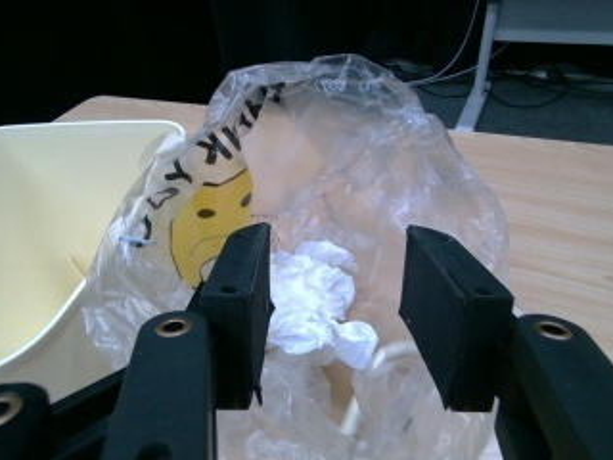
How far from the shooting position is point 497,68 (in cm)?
191.3

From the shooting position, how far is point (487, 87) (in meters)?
1.79

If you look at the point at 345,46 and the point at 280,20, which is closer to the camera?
the point at 280,20

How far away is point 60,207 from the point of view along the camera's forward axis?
0.945ft

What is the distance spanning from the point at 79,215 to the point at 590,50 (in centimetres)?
214.6

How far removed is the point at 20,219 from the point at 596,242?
0.42 metres

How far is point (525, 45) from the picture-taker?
1.84 metres

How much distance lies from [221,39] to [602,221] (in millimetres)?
1412

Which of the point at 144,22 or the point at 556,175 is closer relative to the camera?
the point at 556,175

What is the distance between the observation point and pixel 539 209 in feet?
1.13

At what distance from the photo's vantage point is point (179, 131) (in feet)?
0.73

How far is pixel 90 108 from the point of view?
612mm

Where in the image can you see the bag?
(357, 133)

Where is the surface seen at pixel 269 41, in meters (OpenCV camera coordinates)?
(-0.132, -0.665, 1.461)

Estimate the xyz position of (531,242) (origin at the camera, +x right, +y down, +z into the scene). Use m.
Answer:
(0.173, 0.010, 0.321)

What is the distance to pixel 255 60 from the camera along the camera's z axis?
4.974ft

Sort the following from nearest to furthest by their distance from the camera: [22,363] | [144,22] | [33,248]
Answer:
[22,363], [33,248], [144,22]

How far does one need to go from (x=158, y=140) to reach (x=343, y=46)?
1842 millimetres
